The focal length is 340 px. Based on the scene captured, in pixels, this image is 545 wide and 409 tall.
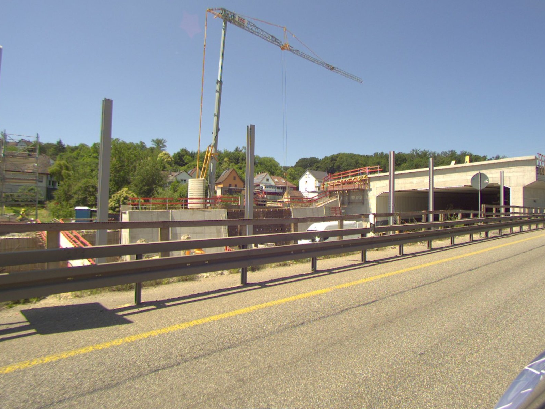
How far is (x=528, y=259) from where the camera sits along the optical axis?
9.38 meters

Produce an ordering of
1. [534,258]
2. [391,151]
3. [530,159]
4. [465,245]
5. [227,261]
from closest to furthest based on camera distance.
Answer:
1. [534,258]
2. [465,245]
3. [391,151]
4. [227,261]
5. [530,159]

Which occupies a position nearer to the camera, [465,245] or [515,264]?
[515,264]

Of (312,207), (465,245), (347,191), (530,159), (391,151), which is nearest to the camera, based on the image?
(465,245)

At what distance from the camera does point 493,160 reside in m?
37.2

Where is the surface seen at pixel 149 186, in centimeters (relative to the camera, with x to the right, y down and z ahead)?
(-2440, -347, 6620)

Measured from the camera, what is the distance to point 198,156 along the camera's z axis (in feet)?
152

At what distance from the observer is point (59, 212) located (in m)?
46.3

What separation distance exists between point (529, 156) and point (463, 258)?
33222mm

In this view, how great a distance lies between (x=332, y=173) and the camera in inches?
2150

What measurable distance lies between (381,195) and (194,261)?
31318 mm

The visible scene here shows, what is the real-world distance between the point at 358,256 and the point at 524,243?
8011mm

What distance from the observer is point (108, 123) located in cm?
904

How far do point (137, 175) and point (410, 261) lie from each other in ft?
224

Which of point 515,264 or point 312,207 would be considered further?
point 312,207

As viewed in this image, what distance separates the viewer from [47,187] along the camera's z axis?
78.3m

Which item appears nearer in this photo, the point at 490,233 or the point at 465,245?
the point at 465,245

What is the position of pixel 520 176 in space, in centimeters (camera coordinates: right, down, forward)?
(2559, -282, 3553)

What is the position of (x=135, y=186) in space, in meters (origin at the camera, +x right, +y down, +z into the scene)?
(-28.11, -3.43, 68.35)

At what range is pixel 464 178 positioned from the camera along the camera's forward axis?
39.5 metres

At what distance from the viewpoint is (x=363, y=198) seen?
1932 inches

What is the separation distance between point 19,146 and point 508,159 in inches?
1900

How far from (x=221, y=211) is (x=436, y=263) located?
29103 mm
